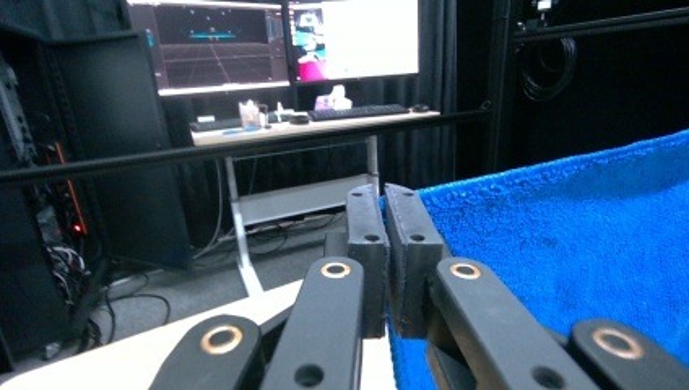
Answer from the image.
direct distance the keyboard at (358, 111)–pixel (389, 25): 0.47 m
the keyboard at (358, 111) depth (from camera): 1.54 m
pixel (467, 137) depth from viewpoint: 1.52 m
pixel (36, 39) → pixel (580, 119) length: 2.13 m
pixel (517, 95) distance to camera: 1.47 m
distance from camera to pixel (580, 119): 1.29 m
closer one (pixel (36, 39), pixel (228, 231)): pixel (36, 39)
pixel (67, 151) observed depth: 1.58 m
